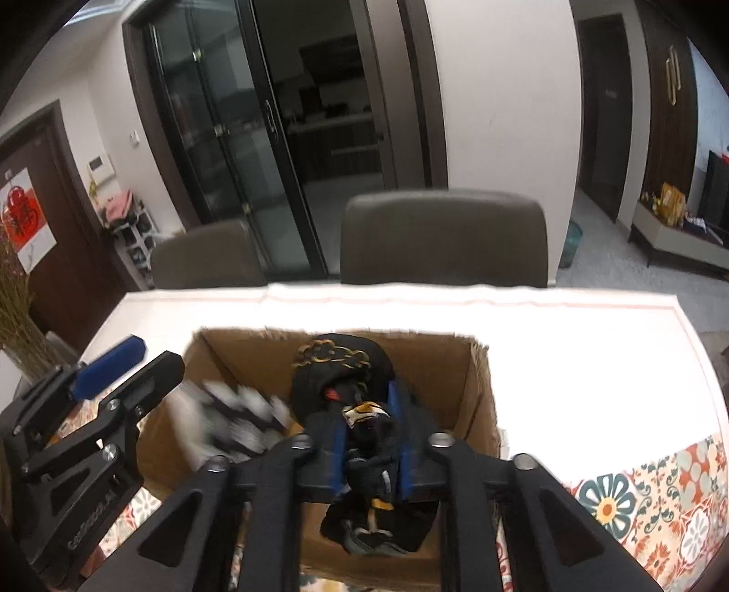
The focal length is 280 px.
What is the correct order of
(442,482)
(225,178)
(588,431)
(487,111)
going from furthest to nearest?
(225,178) > (487,111) > (588,431) > (442,482)

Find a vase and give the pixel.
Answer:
(18, 328)

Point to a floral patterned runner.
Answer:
(638, 497)

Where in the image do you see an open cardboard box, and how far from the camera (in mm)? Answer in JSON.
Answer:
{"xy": [479, 392], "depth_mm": 153}

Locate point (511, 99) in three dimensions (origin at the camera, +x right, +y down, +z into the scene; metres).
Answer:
(0.536, -0.804, 0.719)

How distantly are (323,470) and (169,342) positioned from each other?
53.5cm

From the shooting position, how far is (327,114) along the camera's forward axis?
266.0 centimetres

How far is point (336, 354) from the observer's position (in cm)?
12.5

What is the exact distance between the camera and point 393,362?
19.6 centimetres

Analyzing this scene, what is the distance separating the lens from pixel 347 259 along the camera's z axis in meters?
0.503

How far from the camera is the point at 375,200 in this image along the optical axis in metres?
0.458

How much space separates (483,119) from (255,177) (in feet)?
3.777

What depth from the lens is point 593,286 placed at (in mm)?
1302

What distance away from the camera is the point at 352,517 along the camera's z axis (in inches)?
3.40

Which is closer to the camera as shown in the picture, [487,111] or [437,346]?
[437,346]

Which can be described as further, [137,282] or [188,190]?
[137,282]

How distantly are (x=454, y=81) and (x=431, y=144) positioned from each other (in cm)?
29.1

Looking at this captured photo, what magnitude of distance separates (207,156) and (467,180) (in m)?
1.376

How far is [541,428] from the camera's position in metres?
0.244

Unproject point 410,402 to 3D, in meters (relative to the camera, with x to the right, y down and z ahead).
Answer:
(0.016, 0.034, 0.103)
